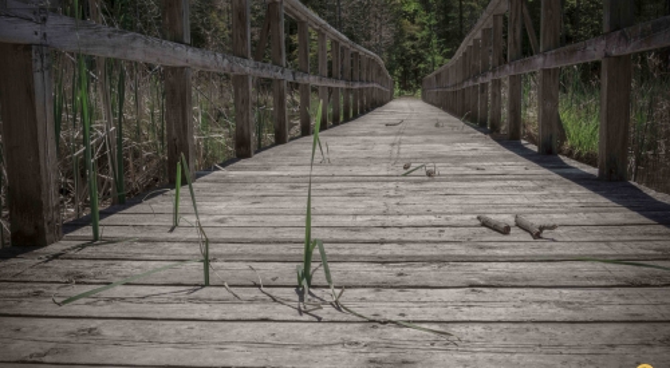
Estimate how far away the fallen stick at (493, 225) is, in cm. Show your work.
Endpoints: (476, 218), (510, 231)
Real size ~ 11.5 cm
Size in pixels = sqrt((510 - 476)**2 + (231 - 218)**2) = 36 px
Focal length ~ 620 px
Depth = focal length * real size / size in pixels = 620 * 11.5 / 36 = 198.1 cm
